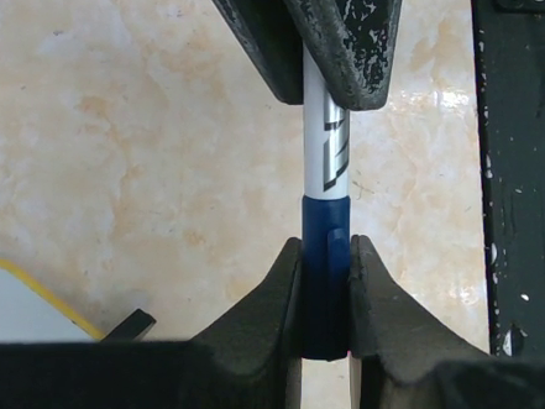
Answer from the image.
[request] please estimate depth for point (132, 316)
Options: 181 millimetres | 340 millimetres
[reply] 340 millimetres
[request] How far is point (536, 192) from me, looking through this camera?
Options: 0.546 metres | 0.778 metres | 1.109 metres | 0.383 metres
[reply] 0.383 metres
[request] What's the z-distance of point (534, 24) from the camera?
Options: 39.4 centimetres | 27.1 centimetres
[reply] 39.4 centimetres
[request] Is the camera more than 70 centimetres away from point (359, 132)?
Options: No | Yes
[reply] No
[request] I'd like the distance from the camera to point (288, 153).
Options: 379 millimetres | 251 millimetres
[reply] 379 millimetres
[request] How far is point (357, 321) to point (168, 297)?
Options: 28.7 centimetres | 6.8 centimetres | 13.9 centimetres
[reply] 28.7 centimetres
